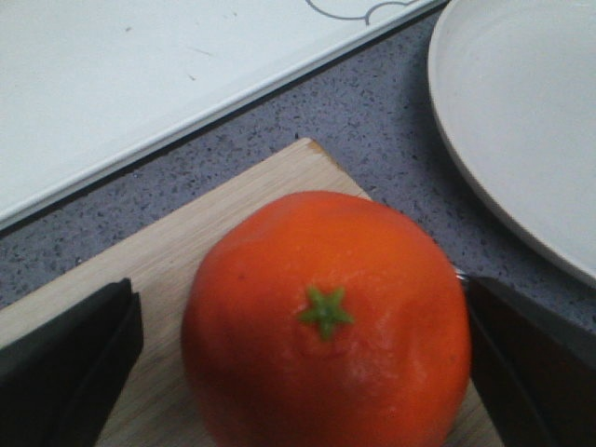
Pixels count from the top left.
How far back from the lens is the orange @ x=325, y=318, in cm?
about 8.8 centimetres
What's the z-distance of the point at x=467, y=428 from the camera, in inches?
about 5.1 inches
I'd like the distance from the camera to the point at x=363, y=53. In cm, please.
about 22.5 centimetres
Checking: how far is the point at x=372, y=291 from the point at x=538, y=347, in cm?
about 3.0 centimetres
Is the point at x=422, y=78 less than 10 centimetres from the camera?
no
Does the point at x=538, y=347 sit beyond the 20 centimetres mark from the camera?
no
